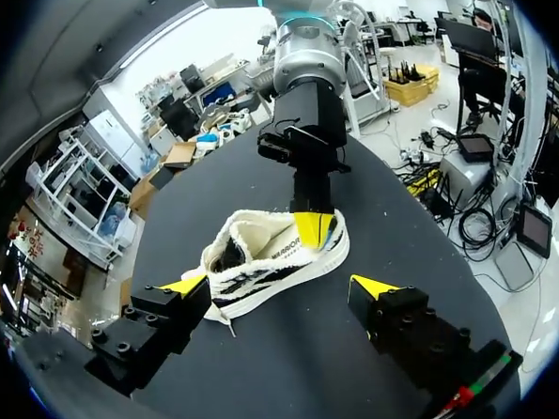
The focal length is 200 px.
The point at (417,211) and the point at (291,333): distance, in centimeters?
24 cm or so.

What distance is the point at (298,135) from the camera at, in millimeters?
It's about 179 mm away.

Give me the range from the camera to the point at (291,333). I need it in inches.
About 8 in from the camera.

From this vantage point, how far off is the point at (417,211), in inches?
It's roughly 9 in from the lens.

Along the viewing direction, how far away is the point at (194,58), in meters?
It's about 3.12 m away.

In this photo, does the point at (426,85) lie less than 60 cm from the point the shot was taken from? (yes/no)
No

